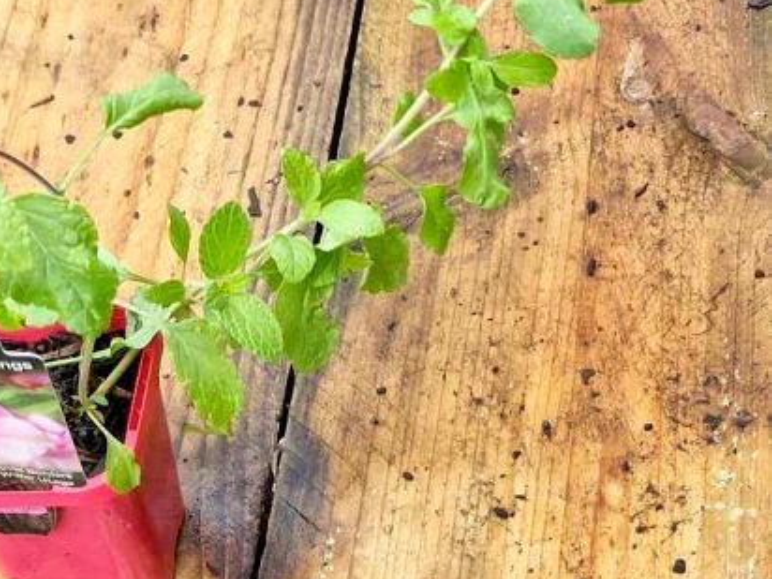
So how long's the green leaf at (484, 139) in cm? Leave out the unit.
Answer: 4.0
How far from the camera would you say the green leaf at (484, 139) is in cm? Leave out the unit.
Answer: 54.8
